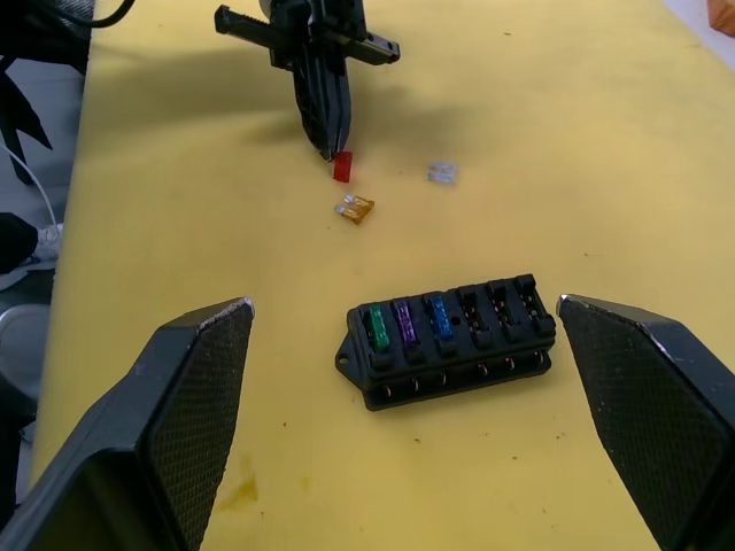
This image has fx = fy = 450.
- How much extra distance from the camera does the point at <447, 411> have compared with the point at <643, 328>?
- 13.7 cm
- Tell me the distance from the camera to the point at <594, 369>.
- 9.1 cm
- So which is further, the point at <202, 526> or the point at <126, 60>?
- the point at <126, 60>
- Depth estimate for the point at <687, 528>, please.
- 6.4 cm
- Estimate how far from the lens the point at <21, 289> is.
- 92.1 cm
